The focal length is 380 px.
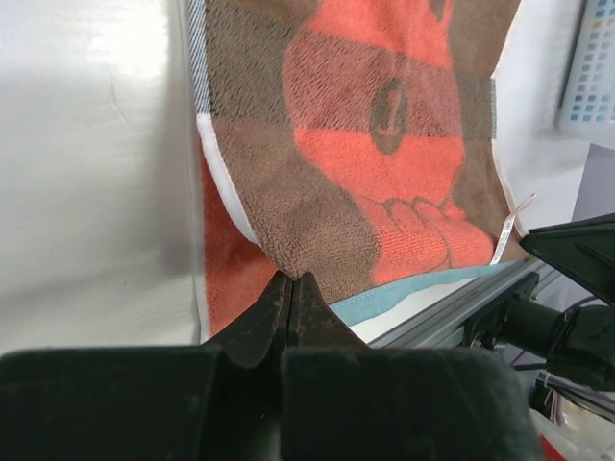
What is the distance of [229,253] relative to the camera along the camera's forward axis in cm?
19.0

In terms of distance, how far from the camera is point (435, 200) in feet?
0.872

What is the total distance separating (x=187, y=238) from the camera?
0.176 meters

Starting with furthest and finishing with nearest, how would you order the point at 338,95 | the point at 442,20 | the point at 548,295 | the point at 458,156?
the point at 548,295
the point at 458,156
the point at 442,20
the point at 338,95

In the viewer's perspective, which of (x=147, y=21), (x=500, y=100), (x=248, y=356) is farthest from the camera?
(x=500, y=100)

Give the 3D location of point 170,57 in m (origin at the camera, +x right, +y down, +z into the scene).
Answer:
(-0.056, -0.072, 0.150)

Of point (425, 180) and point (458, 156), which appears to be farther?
point (458, 156)

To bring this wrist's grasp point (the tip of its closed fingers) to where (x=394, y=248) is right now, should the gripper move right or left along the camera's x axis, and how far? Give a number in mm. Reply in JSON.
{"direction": "right", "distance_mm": 49}

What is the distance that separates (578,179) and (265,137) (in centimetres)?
59.5

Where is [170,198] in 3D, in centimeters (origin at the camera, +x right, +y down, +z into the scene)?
(-6.2, -1.7, 16.6)

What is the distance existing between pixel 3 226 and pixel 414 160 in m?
0.224

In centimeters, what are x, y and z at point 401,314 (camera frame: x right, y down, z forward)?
(7.9, 6.8, 32.7)

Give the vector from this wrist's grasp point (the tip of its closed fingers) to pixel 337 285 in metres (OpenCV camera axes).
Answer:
(0.018, 0.006, 0.015)

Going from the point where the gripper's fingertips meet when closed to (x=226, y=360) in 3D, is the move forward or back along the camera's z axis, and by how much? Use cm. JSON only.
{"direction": "back", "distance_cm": 10.9}

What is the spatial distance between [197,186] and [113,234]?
41 millimetres

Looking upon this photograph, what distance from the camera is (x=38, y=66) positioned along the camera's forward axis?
124 millimetres

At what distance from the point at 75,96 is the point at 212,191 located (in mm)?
65

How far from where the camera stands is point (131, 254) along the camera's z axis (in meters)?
0.161

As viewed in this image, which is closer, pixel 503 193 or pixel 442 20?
pixel 442 20

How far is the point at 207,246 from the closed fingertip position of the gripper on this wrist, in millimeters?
57

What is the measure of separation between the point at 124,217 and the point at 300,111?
0.323ft

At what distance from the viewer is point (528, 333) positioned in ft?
1.480

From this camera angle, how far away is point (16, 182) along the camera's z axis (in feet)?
0.420

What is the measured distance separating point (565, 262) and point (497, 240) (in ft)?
0.223

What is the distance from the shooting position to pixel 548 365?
0.431m

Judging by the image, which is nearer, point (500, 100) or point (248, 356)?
point (248, 356)

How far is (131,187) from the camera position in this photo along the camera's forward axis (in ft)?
0.504
